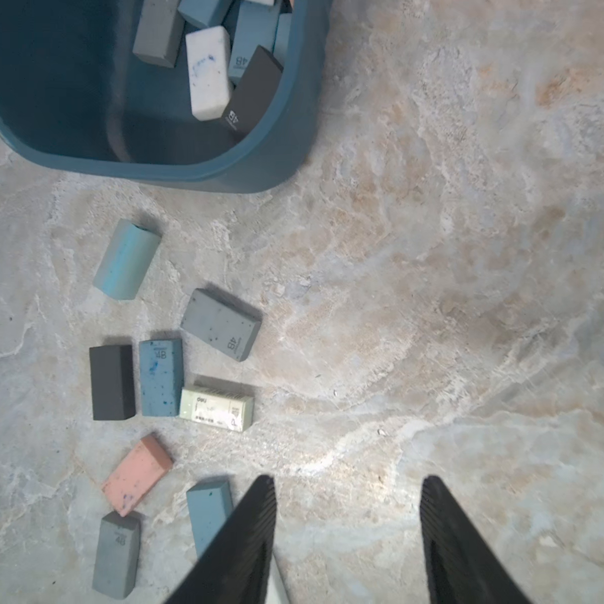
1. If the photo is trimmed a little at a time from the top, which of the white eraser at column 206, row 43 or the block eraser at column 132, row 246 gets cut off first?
the white eraser
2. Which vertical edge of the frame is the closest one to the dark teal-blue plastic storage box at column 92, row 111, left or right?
left
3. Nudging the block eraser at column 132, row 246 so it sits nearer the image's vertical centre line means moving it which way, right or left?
right
